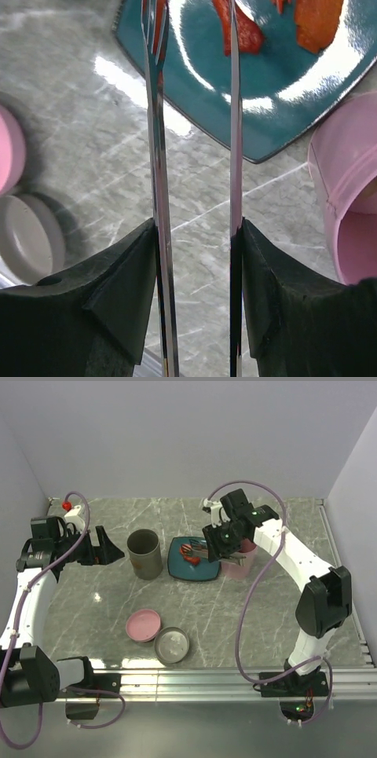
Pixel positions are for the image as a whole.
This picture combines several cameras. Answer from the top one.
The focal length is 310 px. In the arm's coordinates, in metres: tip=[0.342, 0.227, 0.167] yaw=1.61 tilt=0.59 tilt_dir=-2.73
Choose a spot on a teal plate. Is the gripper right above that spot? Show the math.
Teal plate: at (211, 71)
Going straight down, the gripper lands at: (243, 155)
Error right in the picture ~ -0.026 m
Error up in the picture ~ 0.073 m
Picture right, in the arm's axes = (cos(yaw), sin(yaw)) = (cos(1.61), sin(1.61)) = (-0.039, 0.999)
Picture up, in the arm's axes = (-sin(yaw), cos(yaw)) = (-0.999, -0.039)
Move = error right * picture right + error up * picture up = -0.026 * (-0.039, 0.999) + 0.073 * (-0.999, -0.039) = (-0.072, -0.029) m
Goal = tip + move = (0.342, 0.227) + (-0.072, -0.029) = (0.270, 0.198) m
Length of the move = sqrt((-0.072)**2 + (-0.029)**2) = 0.078 m
Lined up (within 0.02 m)? 0.078 >= 0.02, so no
